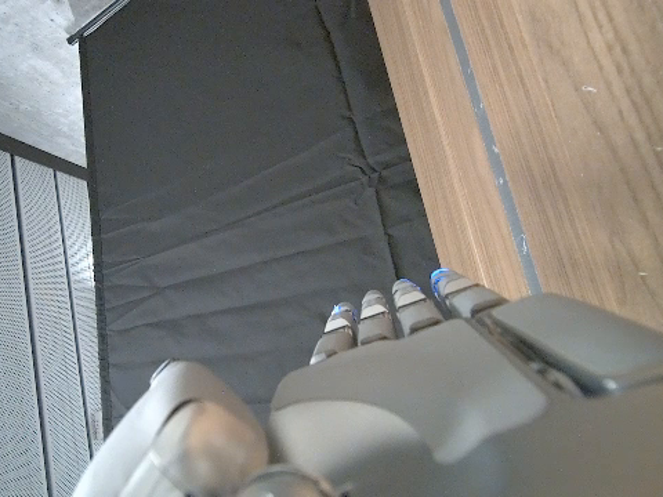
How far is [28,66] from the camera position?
43.12 inches

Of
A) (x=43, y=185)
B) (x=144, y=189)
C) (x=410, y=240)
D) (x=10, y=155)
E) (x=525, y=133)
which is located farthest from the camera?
(x=43, y=185)

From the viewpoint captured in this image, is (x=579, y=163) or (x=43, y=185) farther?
(x=43, y=185)

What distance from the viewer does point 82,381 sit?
56.64 inches

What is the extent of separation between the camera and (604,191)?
167 mm

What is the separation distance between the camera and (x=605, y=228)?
17.1 cm

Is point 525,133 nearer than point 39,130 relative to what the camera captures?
Yes

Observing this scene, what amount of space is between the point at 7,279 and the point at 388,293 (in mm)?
1753

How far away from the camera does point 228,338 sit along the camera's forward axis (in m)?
0.696

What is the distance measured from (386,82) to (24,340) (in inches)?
70.71

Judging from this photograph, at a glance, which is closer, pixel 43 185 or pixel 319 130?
pixel 319 130

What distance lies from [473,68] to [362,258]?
412 mm

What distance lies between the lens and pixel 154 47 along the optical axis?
877mm

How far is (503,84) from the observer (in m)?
0.231

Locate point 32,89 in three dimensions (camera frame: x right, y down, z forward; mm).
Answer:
(-1293, -635, 1196)

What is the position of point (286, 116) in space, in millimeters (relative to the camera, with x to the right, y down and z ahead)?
(-109, -279, 713)

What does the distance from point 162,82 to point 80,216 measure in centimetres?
144.6

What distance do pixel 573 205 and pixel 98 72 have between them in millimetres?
1289

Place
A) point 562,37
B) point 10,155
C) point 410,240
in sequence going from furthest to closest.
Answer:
1. point 10,155
2. point 410,240
3. point 562,37

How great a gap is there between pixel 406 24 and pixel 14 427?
1.856 m

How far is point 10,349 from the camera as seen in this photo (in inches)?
46.45

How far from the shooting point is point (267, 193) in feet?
2.323

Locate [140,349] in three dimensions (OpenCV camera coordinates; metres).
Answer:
(-0.499, 0.243, 0.728)
